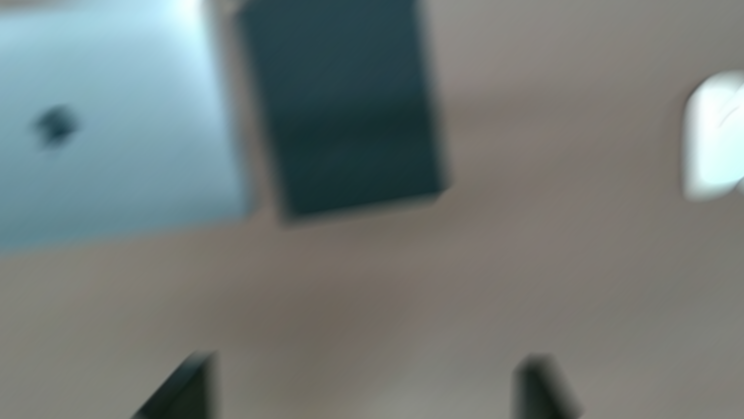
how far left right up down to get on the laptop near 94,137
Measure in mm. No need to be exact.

265 left, then 72 up

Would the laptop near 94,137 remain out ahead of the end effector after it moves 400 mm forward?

No.

